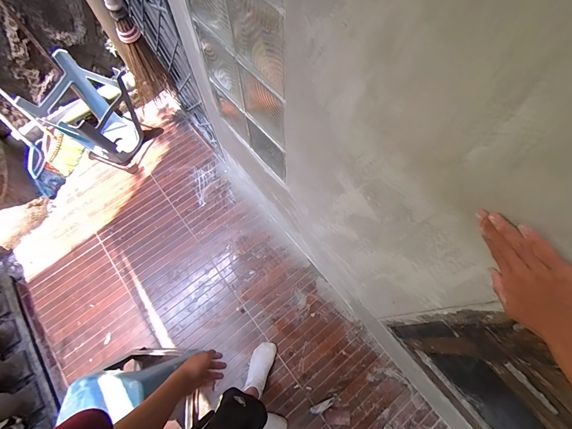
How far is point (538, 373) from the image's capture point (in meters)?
0.502

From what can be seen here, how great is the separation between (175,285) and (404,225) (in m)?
1.181

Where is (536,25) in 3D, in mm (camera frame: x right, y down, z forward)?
(208, -157, 240)

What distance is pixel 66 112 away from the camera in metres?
1.497

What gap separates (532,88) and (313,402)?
1295 mm

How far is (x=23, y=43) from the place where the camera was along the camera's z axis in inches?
46.75

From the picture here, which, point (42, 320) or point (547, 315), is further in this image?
point (42, 320)

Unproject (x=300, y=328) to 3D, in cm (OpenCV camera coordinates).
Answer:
(6.4, 51.7, 131.2)

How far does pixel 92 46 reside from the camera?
1414 mm

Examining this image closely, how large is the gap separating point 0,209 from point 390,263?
1.677 metres

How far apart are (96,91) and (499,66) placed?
69.61 inches

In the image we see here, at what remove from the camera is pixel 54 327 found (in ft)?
4.316

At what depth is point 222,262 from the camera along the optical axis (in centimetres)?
143.8

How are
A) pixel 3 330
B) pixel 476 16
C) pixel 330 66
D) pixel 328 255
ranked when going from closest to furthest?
pixel 476 16
pixel 330 66
pixel 328 255
pixel 3 330

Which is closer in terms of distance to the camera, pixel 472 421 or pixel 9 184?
pixel 472 421

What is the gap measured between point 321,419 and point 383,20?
135.5 cm

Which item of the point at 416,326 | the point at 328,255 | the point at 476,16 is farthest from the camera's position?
the point at 328,255

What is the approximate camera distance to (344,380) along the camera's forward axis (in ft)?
4.035

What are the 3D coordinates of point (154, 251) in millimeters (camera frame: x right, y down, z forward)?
(-665, 185, 1452)

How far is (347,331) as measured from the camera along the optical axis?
1.294m

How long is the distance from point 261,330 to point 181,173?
0.943 m

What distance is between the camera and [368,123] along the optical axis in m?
0.481
